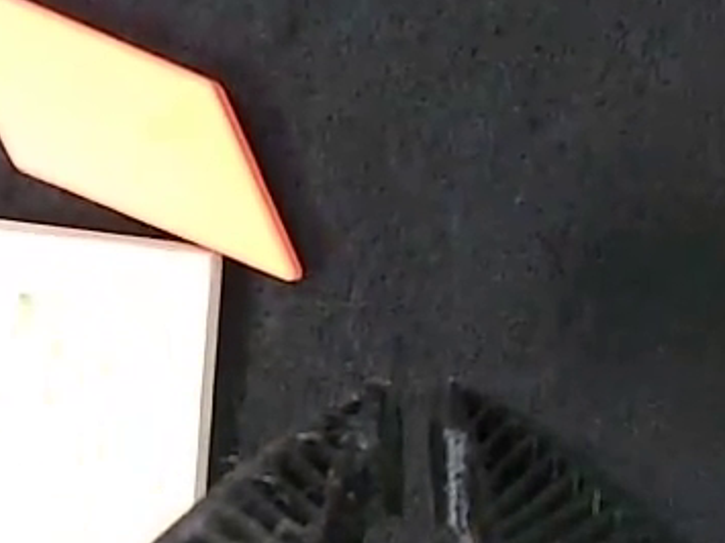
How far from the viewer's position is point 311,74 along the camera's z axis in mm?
160

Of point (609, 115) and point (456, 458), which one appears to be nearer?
point (456, 458)

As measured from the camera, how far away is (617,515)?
0.102m

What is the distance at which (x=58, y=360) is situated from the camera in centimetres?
17.1

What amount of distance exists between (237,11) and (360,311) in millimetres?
55

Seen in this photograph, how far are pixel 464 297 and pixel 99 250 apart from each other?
0.209ft

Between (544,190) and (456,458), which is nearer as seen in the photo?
(456,458)

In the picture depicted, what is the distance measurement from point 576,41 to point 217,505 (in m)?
0.097

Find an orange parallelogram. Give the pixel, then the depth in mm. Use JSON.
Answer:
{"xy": [109, 119], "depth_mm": 162}

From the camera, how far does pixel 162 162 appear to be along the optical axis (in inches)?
6.37

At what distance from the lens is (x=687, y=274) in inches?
6.32

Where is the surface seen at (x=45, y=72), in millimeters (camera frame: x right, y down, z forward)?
(-52, -33, 162)

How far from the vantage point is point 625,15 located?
0.154 m

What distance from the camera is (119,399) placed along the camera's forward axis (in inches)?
6.73

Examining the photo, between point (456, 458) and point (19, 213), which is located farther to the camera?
point (19, 213)

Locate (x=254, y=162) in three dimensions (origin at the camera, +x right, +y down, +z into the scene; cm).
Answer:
(-1.8, -1.9, 16.1)

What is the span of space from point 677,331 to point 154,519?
0.332 ft

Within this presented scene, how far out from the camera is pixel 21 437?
0.174 meters
